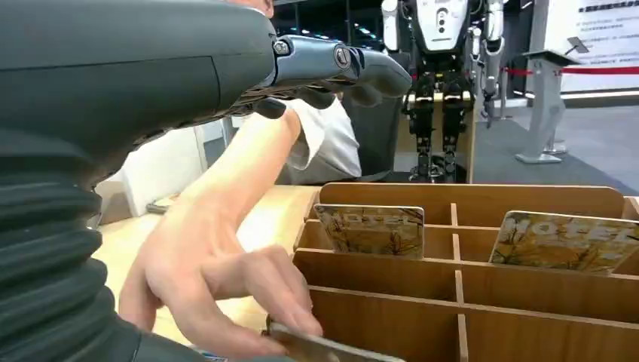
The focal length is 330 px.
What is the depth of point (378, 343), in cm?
16.5
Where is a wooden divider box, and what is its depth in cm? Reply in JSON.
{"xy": [447, 307], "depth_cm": 14.7}
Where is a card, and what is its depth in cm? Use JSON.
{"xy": [367, 229], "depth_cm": 16.1}
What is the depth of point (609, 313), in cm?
14.6
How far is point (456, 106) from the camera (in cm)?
199.0
